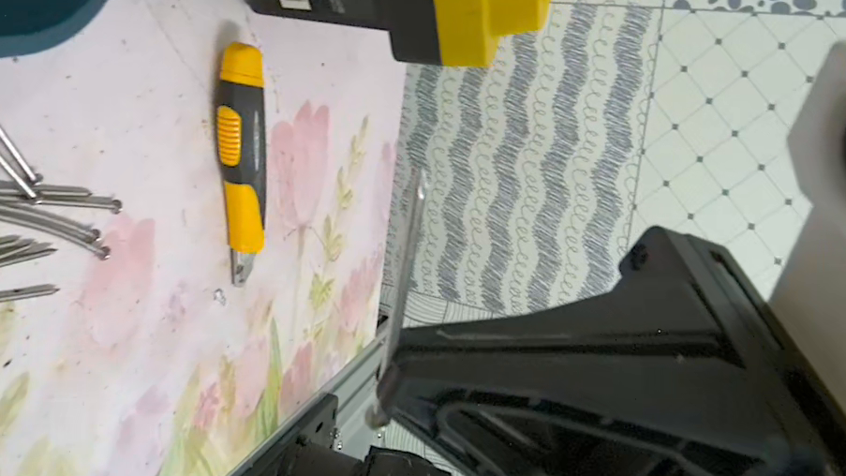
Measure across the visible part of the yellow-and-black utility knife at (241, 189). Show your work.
Physical span ≈ 15.6 cm
Endpoints: (238, 43), (243, 282)
Apparent span = √((243 - 238)² + (282 - 43)²) = 239 px
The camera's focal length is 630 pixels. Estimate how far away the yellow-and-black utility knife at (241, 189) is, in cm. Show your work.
Depth = focal length · physical span / apparent span = 630 · 15.6 / 239 = 41.1 cm
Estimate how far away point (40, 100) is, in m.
0.268
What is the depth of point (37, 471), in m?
0.296
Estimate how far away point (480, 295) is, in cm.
78.9
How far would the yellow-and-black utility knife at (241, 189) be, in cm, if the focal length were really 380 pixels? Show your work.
Depth = focal length · physical span / apparent span = 380 · 15.6 / 239 = 24.8 cm
